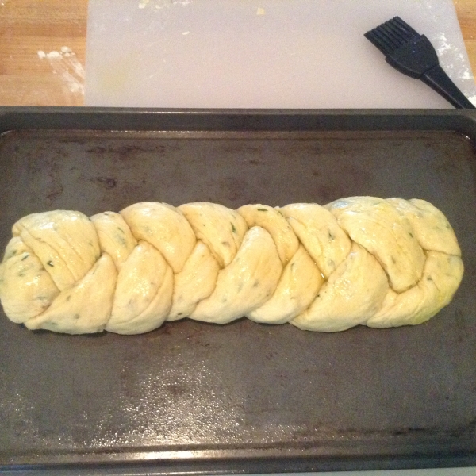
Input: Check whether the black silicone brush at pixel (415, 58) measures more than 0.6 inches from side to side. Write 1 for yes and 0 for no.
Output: 1
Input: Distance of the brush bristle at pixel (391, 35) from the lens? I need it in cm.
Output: About 48.3 centimeters from the camera.
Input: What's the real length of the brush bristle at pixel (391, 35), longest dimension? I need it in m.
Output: About 0.037 meters.
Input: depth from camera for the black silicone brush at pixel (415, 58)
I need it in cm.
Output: Roughly 47.7 centimeters from the viewpoint.
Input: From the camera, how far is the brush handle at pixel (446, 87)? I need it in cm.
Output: It's about 46.8 centimeters away.
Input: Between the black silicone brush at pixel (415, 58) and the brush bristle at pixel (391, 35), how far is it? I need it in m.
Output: They're about 0.026 meters apart.
